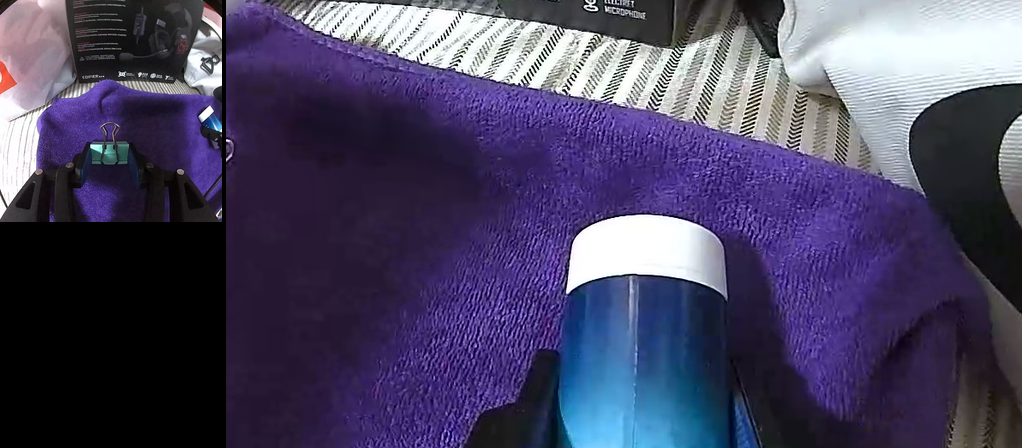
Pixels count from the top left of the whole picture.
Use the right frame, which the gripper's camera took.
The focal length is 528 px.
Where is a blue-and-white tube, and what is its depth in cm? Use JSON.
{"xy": [642, 405], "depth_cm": 9.1}
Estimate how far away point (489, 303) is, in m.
0.133
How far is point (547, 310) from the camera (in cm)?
13.2
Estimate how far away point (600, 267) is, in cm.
10.6
